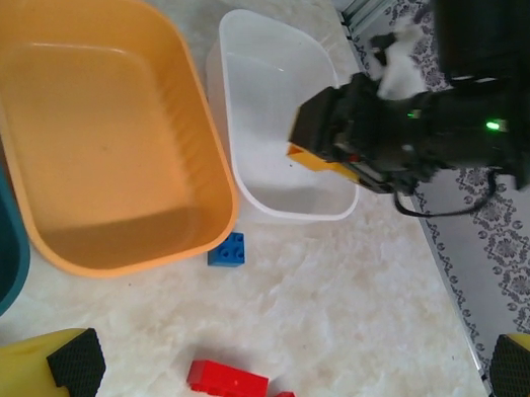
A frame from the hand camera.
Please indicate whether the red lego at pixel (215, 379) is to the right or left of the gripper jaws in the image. left
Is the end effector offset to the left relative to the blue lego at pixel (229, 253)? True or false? false
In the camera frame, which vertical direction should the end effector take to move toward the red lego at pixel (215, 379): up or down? down
